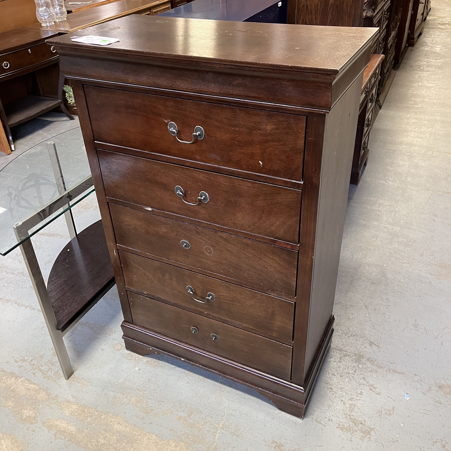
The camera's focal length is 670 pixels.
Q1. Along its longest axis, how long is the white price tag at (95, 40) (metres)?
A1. Maybe 0.135 metres.

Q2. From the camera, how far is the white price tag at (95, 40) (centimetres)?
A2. Roughly 187.9 centimetres from the viewpoint.

